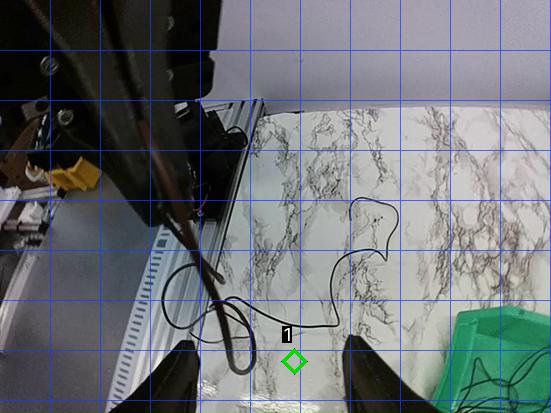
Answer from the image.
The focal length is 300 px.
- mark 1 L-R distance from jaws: right 2.9 centimetres
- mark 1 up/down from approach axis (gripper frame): down 20.8 centimetres
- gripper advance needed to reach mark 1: 13.5 centimetres
